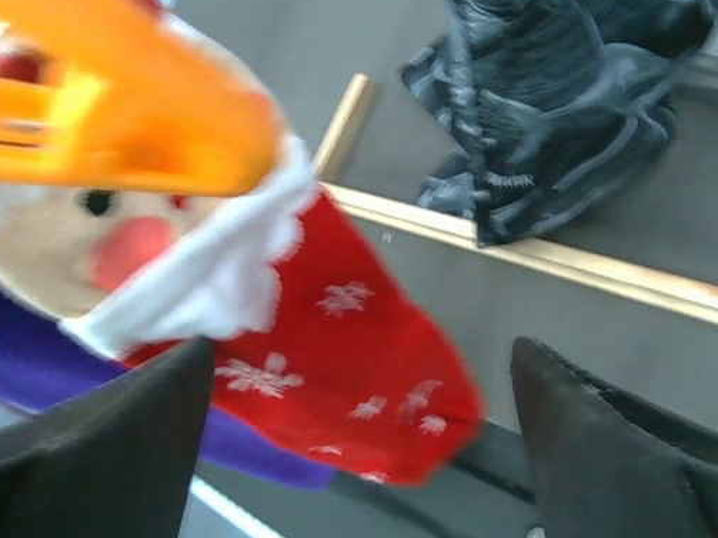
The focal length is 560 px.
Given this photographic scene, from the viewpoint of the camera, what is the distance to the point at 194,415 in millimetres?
133

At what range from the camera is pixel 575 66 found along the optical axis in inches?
8.90

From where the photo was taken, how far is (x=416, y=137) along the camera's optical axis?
0.534 meters

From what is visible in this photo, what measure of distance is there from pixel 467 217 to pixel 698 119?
18.5cm

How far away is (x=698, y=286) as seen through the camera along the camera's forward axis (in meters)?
0.326

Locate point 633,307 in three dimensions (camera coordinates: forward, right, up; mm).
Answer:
(385, 192, -27)

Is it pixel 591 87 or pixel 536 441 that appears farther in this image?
pixel 591 87

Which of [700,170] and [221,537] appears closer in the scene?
[700,170]

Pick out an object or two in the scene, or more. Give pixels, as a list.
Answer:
- orange clip (90, 109)

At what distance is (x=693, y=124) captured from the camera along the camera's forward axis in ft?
1.324

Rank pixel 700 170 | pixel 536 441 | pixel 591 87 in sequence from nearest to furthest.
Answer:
pixel 536 441 < pixel 591 87 < pixel 700 170

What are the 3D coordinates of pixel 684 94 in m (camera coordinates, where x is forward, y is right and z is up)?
(0.413, 0.247, 0.132)

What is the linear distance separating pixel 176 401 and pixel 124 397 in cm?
2.0

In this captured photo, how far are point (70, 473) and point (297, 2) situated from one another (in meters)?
0.719

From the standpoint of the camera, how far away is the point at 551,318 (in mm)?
412

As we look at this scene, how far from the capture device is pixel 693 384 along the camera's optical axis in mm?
352

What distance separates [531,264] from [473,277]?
5.1 centimetres

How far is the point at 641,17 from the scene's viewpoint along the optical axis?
9.77 inches
